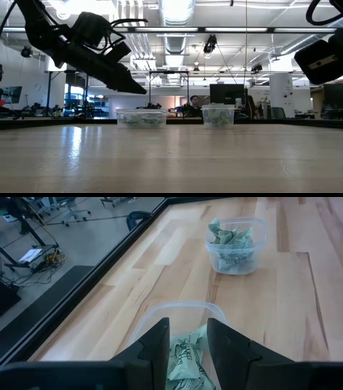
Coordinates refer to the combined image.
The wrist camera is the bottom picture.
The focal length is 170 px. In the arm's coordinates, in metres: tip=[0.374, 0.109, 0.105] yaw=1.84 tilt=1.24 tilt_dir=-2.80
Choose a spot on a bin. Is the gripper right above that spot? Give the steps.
Bin: at (181, 312)
Spot straight below the gripper: (201, 374)
Error right in the picture ≈ -0.016 m
Error up in the picture ≈ 0.102 m
Picture right, in the arm's axes = (cos(yaw), sin(yaw)) = (cos(1.84), sin(1.84)) = (-0.266, 0.964)
Picture up, in the arm's axes = (-sin(yaw), cos(yaw)) = (-0.964, -0.266)
Move = error right × picture right + error up × picture up = -0.016 × (-0.266, 0.964) + 0.102 × (-0.964, -0.266) = (-0.094, -0.043) m
New position = tip + move = (0.374, 0.109) + (-0.094, -0.043) = (0.280, 0.066) m
Length of the move = √((-0.094)² + (-0.043)²) = 0.103 m
Lined up (within 0.02 m)? 0.103 ≥ 0.02, so no
